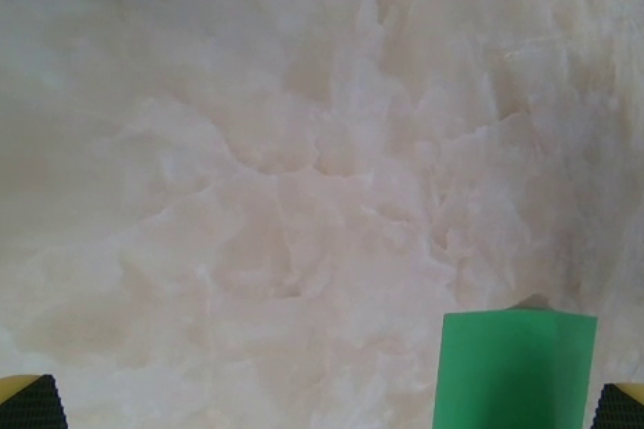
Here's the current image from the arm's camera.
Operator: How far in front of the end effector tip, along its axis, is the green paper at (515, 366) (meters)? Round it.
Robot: Something like 0.16 m.
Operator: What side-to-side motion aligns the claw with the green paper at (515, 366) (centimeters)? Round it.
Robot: My estimate is 10 cm right.
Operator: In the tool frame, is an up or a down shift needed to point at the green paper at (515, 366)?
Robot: It's down.
